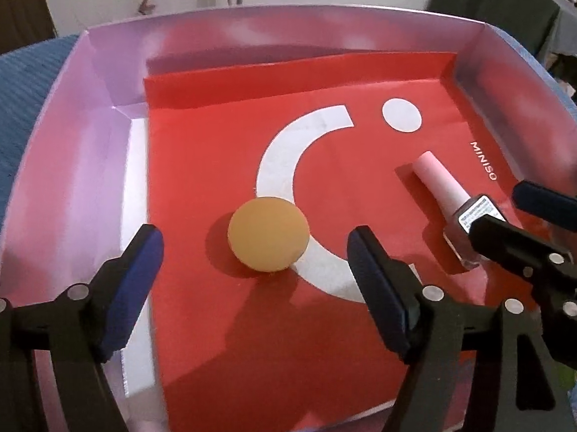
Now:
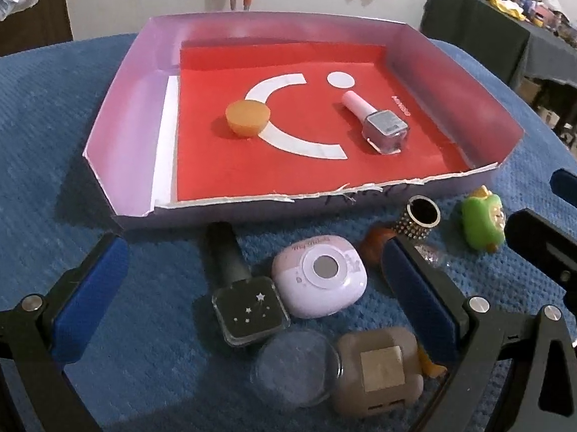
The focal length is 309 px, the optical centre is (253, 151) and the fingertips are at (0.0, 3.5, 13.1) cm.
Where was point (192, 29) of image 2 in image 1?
[163, 39]
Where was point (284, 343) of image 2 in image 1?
out of view
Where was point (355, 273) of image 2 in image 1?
out of view
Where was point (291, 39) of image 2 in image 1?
[324, 48]
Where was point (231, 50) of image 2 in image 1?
[231, 71]
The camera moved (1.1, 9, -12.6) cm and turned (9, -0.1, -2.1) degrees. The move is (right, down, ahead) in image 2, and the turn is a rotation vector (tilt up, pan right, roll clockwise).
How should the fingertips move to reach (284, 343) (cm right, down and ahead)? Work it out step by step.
In image 1: out of view, so can't triangulate
Estimated depth ≈ 11.6 cm
Right of the camera ≈ 1.4 cm
Down from the camera ≈ 8.4 cm
Offset = (right, down, depth) − fingertips = (1.4, 8.4, 11.6) − (0.0, 3.5, 13.1) = (1.4, 4.9, -1.5) cm
Between the fingers? no
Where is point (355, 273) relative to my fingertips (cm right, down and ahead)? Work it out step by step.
In image 1: out of view, so can't triangulate
Estimated depth ≈ 15.0 cm
Right of the camera ≈ 5.5 cm
Down from the camera ≈ 6.6 cm
Offset = (right, down, depth) − fingertips = (5.5, 6.6, 15.0) − (0.0, 3.5, 13.1) = (5.5, 3.1, 1.9) cm
Between the fingers? no
